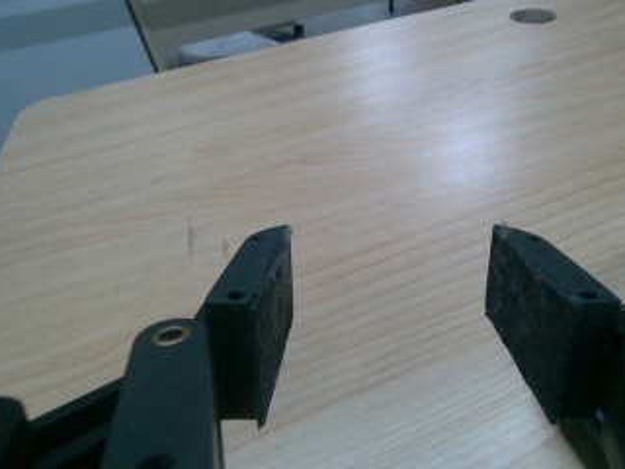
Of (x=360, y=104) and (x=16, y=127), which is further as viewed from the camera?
(x=16, y=127)

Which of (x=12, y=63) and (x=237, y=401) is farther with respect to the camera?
(x=12, y=63)

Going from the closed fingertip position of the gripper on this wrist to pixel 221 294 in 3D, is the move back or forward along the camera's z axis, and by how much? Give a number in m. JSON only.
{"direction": "back", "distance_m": 0.035}

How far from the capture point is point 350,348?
200mm

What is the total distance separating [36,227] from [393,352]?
0.257 m

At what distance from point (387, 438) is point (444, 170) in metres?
0.181

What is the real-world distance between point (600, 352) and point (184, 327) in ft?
0.229

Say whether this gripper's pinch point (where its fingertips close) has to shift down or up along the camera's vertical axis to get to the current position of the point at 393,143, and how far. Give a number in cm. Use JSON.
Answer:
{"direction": "up", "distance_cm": 7.0}

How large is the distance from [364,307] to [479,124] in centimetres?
19.0

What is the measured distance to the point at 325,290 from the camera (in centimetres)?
22.7

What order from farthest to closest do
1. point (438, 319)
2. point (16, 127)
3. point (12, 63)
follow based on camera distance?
point (12, 63) > point (16, 127) > point (438, 319)

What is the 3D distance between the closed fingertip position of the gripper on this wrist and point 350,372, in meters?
0.102

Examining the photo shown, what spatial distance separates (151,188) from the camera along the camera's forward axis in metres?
0.317

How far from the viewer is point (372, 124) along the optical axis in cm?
34.0

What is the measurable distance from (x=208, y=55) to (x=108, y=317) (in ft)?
5.823

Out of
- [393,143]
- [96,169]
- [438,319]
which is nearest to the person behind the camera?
[438,319]

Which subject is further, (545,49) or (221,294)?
(545,49)

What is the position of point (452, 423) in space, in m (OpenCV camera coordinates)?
(0.057, 0.077, 0.168)

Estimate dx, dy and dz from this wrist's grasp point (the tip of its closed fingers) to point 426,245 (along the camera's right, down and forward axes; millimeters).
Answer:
(47, 4, 128)

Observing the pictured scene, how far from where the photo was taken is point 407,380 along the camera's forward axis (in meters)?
0.184

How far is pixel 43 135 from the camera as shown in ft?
1.310

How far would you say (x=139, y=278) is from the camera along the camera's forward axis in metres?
0.255

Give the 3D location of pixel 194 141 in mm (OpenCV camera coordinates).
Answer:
(-96, -76, 357)

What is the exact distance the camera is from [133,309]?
0.239m

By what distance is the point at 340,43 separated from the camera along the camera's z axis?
46.6 cm

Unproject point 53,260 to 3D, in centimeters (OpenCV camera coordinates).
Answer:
(-16.0, 1.6, 27.6)

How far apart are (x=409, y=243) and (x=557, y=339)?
0.171 m
